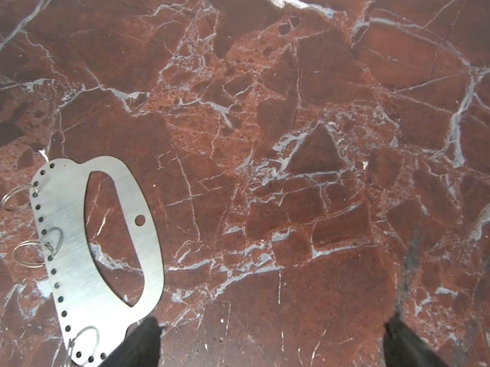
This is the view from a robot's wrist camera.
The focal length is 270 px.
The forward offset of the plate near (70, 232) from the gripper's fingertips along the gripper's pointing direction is 4.3 inches.
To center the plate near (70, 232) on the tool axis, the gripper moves 5.9 inches left and 1.8 inches down.
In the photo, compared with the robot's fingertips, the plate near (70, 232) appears higher.
